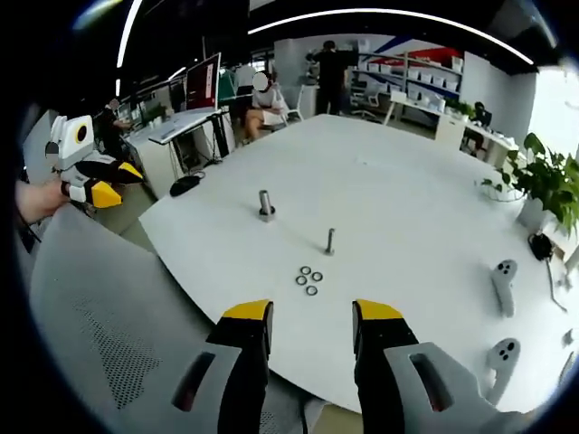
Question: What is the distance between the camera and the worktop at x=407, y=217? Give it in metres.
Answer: Roughly 0.384 metres.

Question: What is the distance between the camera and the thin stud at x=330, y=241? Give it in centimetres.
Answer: 30.3 centimetres, roughly.

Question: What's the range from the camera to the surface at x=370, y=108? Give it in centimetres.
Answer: Around 383.6 centimetres.

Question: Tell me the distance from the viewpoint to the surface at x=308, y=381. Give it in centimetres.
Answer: I'd estimate 17.6 centimetres.

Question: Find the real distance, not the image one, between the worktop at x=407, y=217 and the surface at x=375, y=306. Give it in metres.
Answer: 0.355 metres or so.

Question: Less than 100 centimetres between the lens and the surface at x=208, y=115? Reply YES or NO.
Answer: YES.

